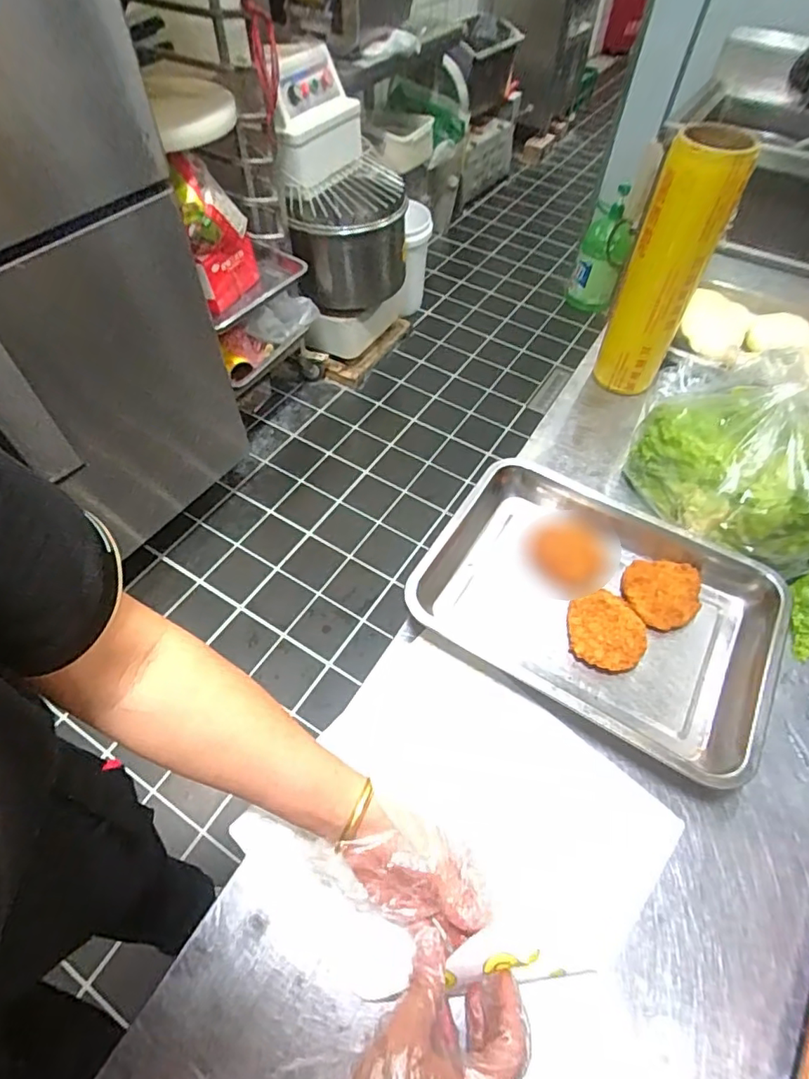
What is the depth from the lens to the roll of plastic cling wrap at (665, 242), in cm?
72.2
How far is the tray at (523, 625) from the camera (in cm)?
58.4
